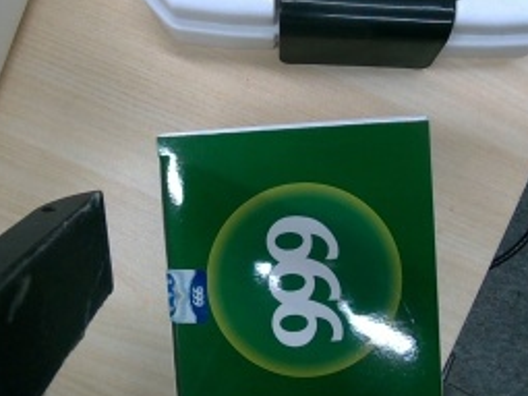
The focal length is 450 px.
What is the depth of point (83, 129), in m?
0.199
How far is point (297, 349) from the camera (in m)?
0.125
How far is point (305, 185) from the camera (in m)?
0.123
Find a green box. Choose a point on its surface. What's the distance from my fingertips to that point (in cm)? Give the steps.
Where the fingertips would meet: pixel (316, 202), depth ≈ 11.2 cm
Green box: pixel (299, 206), depth ≈ 12.4 cm
Ahead = object depth − fingertip depth = 12.4 − 11.2 = 1.2 cm
Right of the fingertips ≈ -0.4 cm
Down from the fingertips ≈ 0.2 cm
Distance = √(ahead² + right² + down²) = √(1.2² + (-0.4)² + 0.2²) = 1.3 cm
